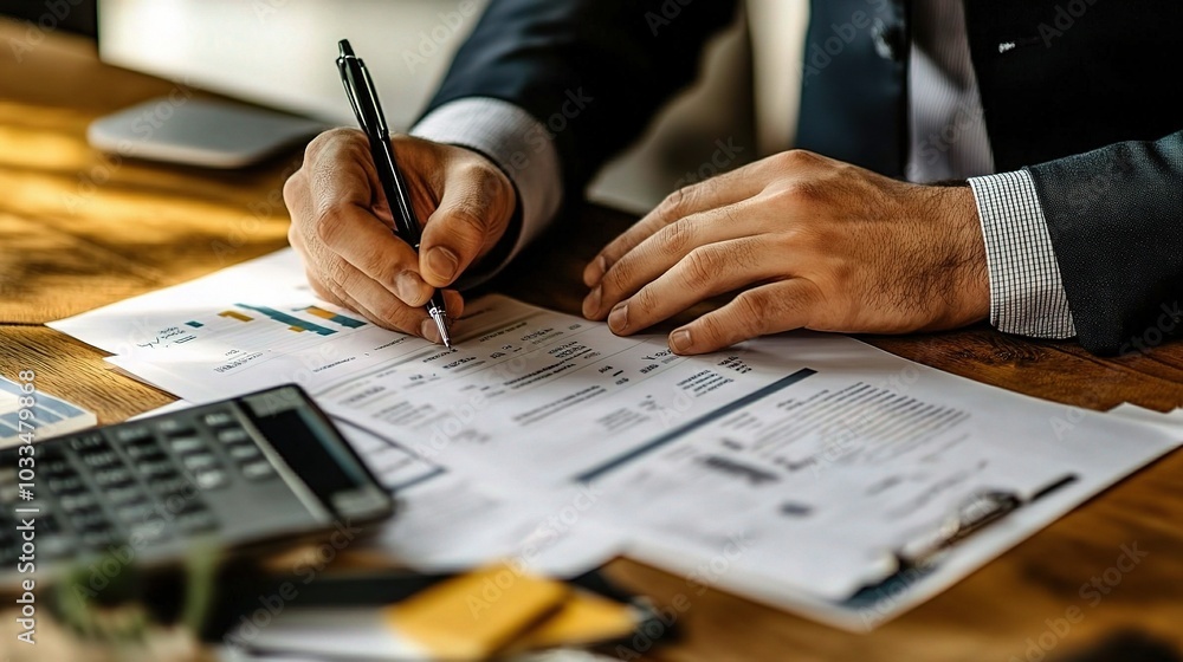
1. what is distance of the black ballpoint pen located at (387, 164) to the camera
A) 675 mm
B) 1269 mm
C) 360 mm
A)
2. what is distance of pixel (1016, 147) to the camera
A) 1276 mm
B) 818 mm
B)
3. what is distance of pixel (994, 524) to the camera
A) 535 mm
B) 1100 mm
A)
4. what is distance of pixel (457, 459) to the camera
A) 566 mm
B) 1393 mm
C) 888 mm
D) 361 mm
A)
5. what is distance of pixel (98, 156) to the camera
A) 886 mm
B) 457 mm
A)
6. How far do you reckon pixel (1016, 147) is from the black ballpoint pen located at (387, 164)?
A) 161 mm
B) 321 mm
B)
